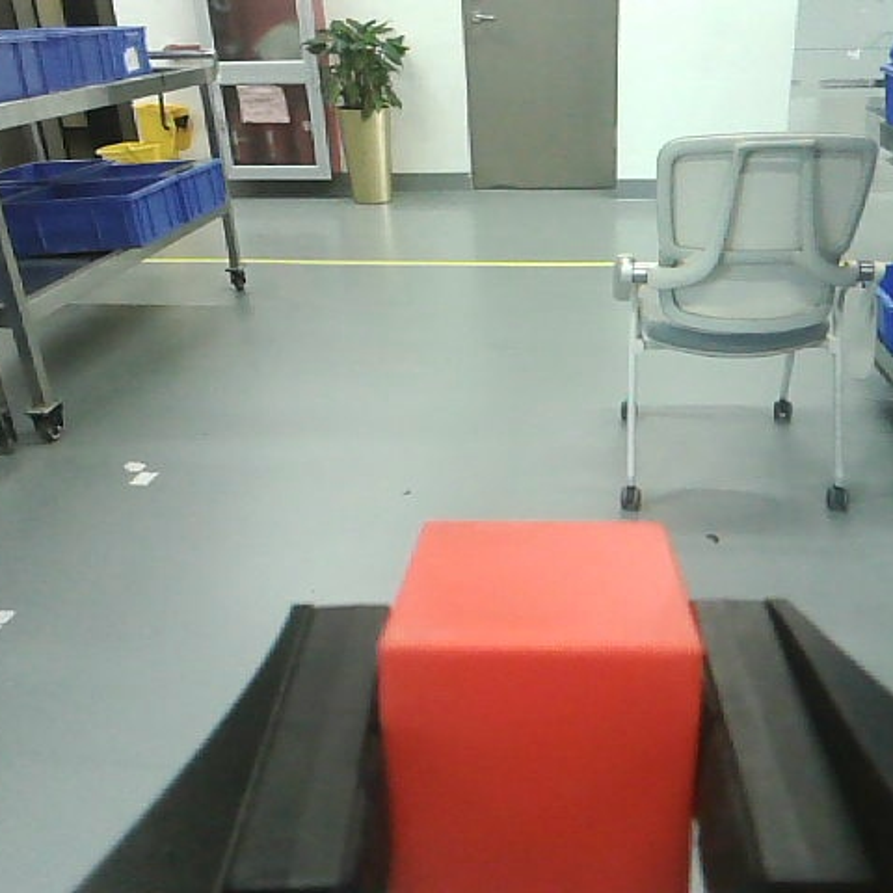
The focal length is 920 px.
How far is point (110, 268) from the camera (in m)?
2.860
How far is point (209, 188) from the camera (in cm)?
336.0
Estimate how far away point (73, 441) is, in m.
2.550
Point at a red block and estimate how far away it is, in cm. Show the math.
Position in the image: (544, 652)
Opposite edges: (382, 707), (698, 707)
Size in pixels = 698 - 382 = 316 px
Actual size ≈ 3.1 cm
Distance from the camera = focal length * actual size / size in pixels = 920 * 3.1 / 316 = 9.0 cm
